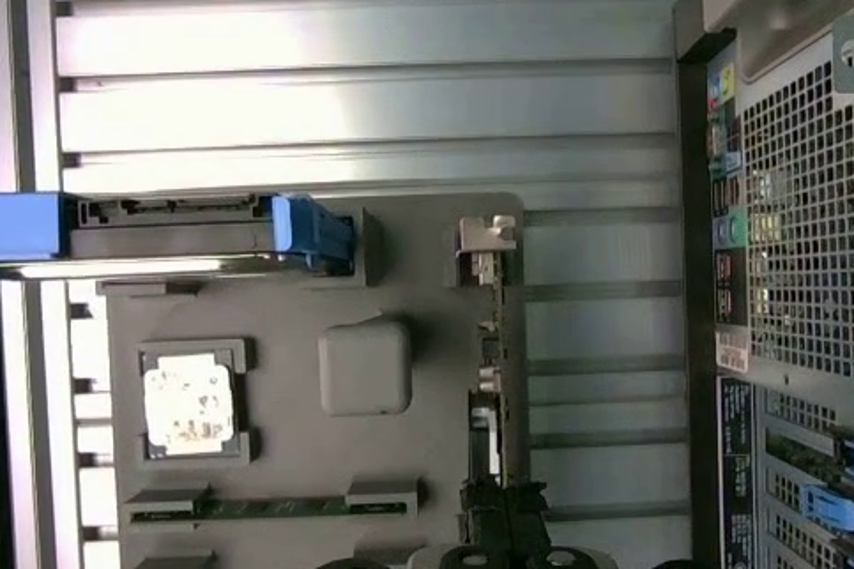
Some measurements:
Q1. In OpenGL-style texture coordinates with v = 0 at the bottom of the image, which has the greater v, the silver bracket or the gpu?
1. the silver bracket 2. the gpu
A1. 1

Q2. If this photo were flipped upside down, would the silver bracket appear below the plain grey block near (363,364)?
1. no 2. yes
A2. 2

